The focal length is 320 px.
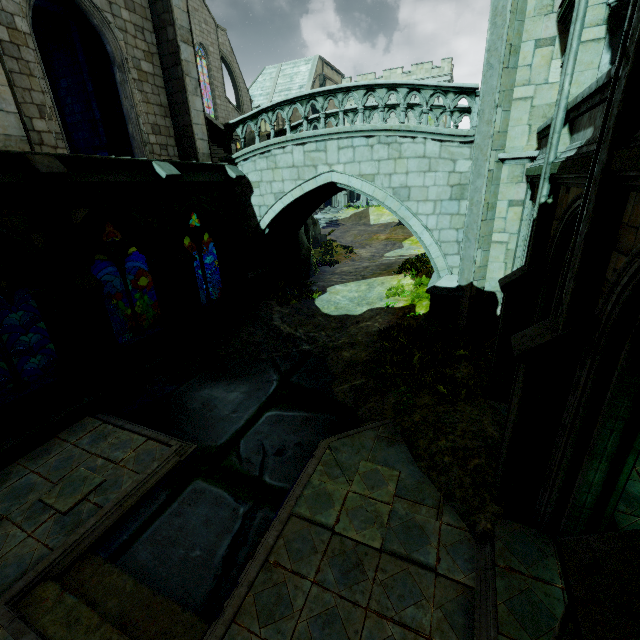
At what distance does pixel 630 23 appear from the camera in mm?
3111

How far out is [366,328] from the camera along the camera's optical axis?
12.6 metres

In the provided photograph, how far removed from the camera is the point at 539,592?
418 centimetres

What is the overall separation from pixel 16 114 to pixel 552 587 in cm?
1397

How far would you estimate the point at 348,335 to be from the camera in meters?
12.4

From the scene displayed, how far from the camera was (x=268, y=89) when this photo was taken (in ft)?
154

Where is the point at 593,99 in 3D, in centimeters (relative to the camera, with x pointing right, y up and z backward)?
(381, 307, -445)

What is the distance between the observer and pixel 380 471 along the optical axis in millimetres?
6254

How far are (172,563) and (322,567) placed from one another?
2480 mm

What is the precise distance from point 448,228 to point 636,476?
7524mm

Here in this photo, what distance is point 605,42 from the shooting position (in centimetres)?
506

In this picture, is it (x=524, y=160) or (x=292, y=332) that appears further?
(x=292, y=332)

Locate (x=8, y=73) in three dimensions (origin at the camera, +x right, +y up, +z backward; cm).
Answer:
(-736, 582, -756)

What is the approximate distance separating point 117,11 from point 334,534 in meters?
16.3

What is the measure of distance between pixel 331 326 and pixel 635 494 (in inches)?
376

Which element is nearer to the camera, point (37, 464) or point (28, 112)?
point (37, 464)

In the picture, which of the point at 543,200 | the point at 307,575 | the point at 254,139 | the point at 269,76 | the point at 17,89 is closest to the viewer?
the point at 307,575

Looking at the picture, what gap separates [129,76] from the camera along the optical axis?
11.2 m

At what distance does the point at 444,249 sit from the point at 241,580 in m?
10.0

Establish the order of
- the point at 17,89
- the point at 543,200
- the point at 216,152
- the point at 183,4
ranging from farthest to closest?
1. the point at 216,152
2. the point at 183,4
3. the point at 17,89
4. the point at 543,200

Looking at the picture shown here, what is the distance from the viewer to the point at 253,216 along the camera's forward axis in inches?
516

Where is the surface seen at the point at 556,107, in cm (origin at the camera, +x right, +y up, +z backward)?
(433, 389, -586)
